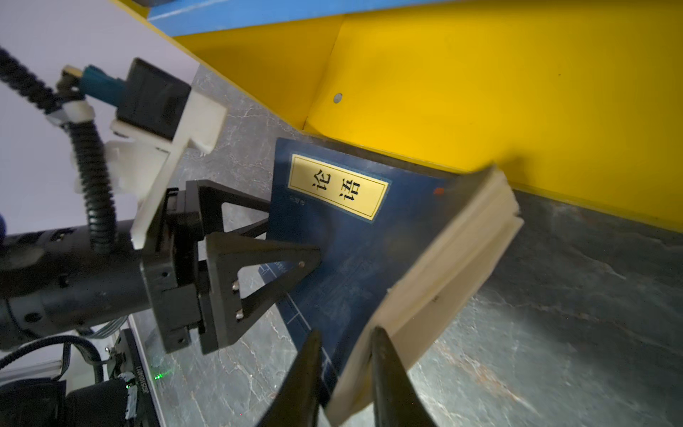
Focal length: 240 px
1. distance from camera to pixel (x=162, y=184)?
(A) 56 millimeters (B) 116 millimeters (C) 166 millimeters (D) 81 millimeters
(B)
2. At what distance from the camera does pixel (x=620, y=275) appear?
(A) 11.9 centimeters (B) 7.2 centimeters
(A)
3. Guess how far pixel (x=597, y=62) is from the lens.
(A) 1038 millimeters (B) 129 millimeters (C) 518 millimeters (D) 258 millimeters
(B)
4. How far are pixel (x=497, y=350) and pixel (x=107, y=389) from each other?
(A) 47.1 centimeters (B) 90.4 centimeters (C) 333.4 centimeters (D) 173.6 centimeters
(A)
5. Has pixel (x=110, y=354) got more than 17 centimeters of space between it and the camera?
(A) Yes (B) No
(A)
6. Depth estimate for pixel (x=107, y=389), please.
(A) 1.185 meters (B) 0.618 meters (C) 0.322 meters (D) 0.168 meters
(C)
